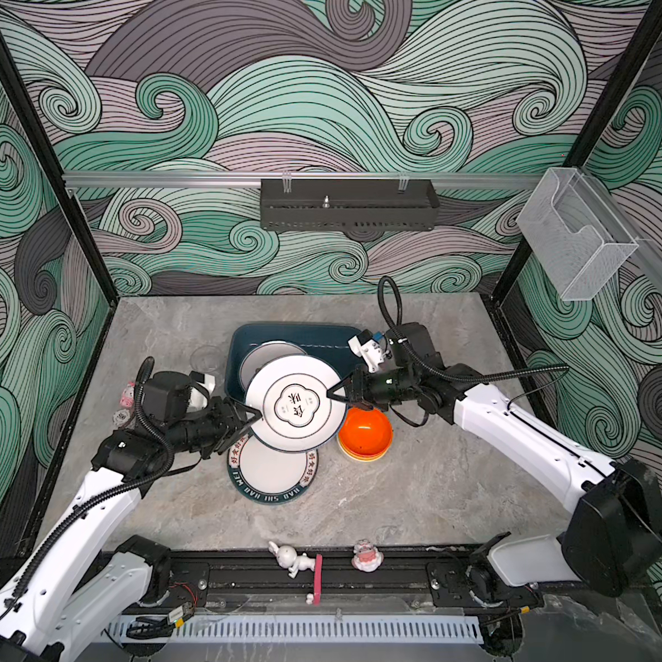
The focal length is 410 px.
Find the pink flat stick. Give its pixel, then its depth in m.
(318, 559), 0.742 m
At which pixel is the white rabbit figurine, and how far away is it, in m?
(287, 556), 0.752 m
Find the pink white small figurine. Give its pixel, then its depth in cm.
(367, 557), 74.7 cm
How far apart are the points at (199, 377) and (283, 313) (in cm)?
51.0
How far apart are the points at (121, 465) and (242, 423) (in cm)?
20.6
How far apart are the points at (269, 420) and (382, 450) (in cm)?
24.5
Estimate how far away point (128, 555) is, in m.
0.637
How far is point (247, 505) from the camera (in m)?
0.844
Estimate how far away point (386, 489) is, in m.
0.871
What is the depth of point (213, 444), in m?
0.668
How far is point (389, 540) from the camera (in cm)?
80.6
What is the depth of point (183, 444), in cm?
62.1
